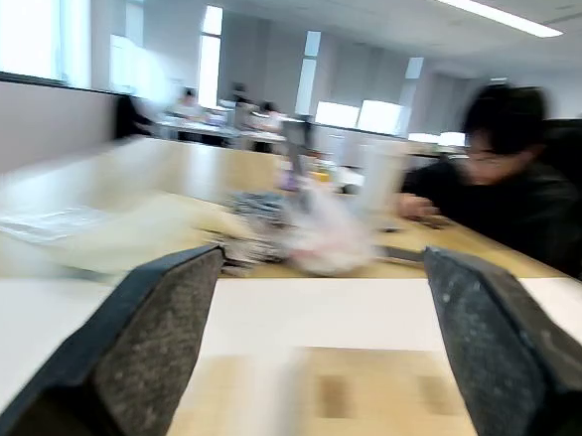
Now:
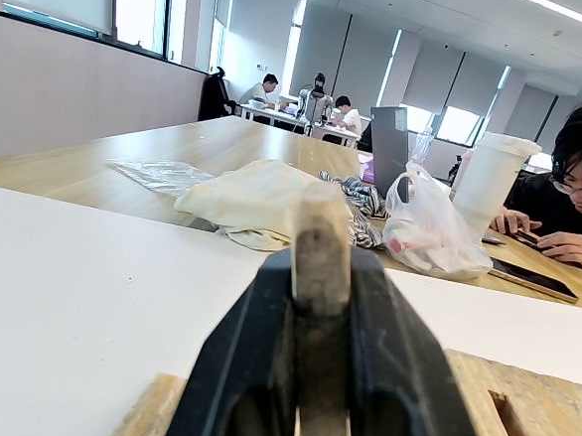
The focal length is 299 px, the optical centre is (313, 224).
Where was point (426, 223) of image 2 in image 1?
[325, 229]
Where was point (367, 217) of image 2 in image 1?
[282, 227]
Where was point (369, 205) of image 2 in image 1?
[282, 216]
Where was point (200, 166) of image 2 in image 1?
[104, 203]
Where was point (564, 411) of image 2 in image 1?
[398, 380]
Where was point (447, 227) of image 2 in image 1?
[344, 229]
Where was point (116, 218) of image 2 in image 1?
[2, 285]
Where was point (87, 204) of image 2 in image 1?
out of view
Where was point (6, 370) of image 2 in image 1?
out of view
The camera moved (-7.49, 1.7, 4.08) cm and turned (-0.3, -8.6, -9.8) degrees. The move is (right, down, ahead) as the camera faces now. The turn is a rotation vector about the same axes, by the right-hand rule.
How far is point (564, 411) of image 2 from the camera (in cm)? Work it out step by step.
Same point in image 1: (398, 380)
Lens distortion: small
With the camera's turn undone = (398, 380) rotated by (0.3, 8.6, 9.8) degrees = (419, 402)
Parallax in x = 419 - 564 = -145 px
Pixels from centre = 419 - 313 = 106 px
Depth = (focal length * move right - pixels from centre * move ahead) / parallax = (299 * (-7.49) - 106 * 4.08) / (-145) = (-2239.51 - 432.48) / (-145) = -2671.99 / (-145) = 18.4 cm
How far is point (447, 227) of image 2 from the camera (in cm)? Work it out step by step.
Same point in image 1: (344, 229)
Lens distortion: small
With the camera's turn undone = (344, 229) rotated by (0.3, 8.6, 9.8) degrees = (389, 237)
Parallax in x = 389 - 447 = -58 px
Pixels from centre = 389 - 313 = 76 px
Depth = (focal length * move right - pixels from centre * move ahead) / parallax = (299 * (-7.49) - 76 * 4.08) / (-58) = (-2239.51 - 310.08) / (-58) = -2549.59 / (-58) = 44.0 cm
